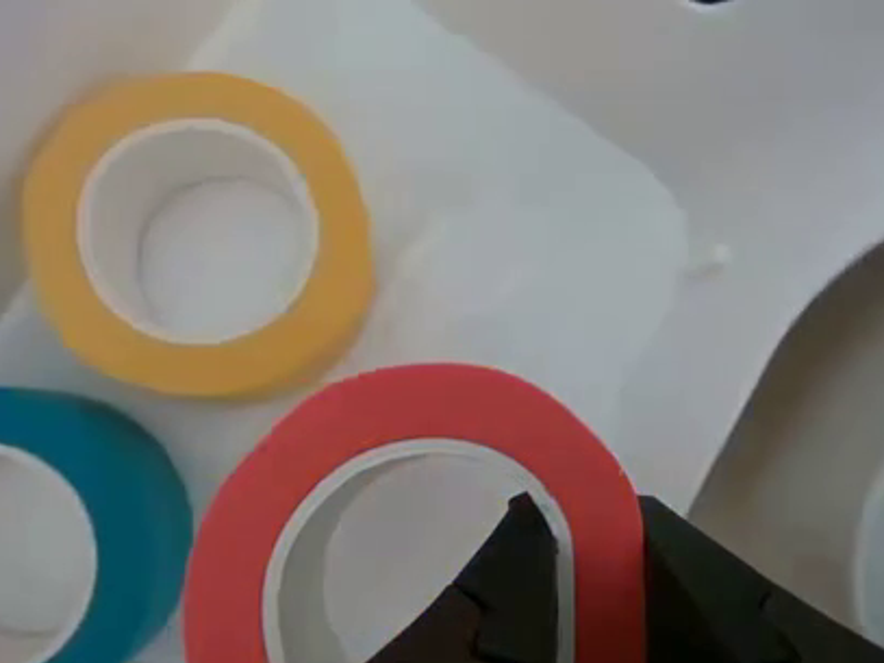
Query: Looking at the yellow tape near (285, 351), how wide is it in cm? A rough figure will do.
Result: 6
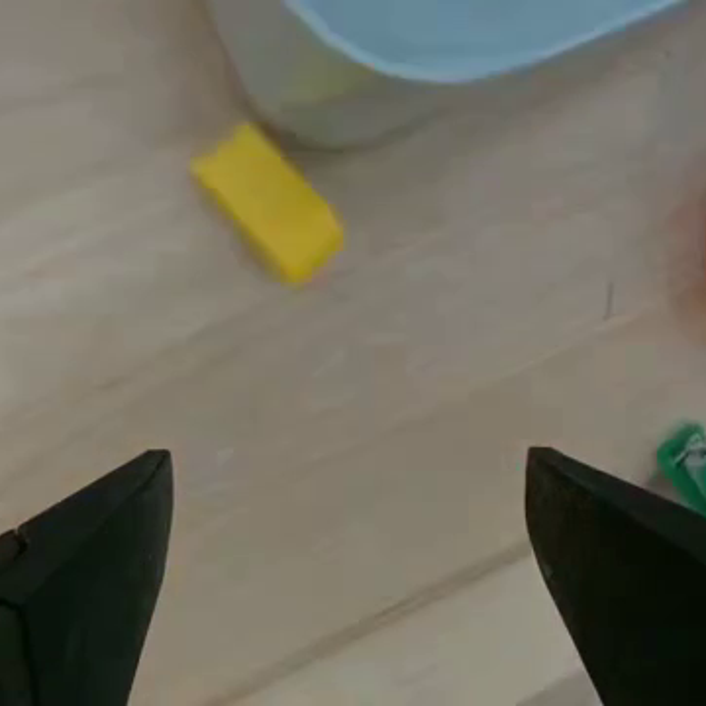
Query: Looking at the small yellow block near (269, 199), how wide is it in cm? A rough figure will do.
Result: 2
